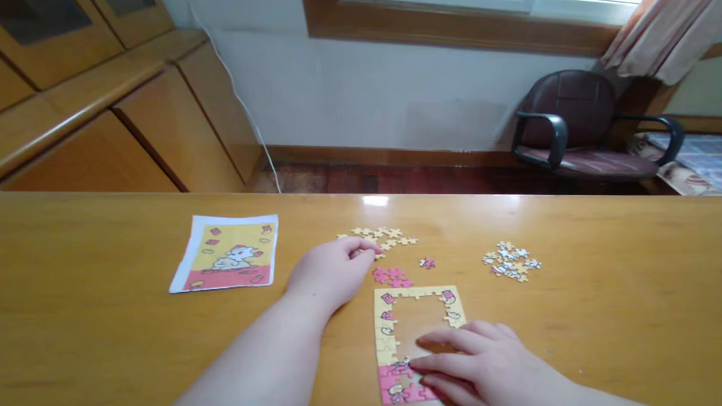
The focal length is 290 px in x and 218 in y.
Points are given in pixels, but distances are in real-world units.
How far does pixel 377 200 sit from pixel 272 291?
24.5 cm

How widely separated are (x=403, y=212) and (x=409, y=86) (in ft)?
4.484

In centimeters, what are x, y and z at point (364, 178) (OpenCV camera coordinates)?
(2.8, -17.6, 181.1)

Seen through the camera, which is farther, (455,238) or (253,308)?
(455,238)

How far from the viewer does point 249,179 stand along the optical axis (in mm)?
1661

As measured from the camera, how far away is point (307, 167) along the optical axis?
76.81 inches

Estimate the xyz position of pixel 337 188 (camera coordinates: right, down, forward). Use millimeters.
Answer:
(-125, -98, 1753)

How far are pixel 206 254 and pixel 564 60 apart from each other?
1.831 meters

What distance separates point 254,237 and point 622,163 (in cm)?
153.4

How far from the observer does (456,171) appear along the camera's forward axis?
184.3 centimetres

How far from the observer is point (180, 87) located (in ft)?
3.760

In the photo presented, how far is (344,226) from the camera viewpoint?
0.433m

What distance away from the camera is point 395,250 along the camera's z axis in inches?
15.28

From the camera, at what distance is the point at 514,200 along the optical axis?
49.4 centimetres

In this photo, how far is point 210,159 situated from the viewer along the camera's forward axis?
1316 millimetres

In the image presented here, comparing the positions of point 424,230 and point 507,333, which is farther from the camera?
point 424,230

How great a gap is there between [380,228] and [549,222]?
0.276 metres

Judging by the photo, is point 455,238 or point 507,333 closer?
point 507,333

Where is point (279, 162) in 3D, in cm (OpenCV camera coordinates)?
(-47.6, -30.9, 199.5)

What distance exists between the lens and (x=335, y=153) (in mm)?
1960

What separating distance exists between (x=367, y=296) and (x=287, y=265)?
117mm
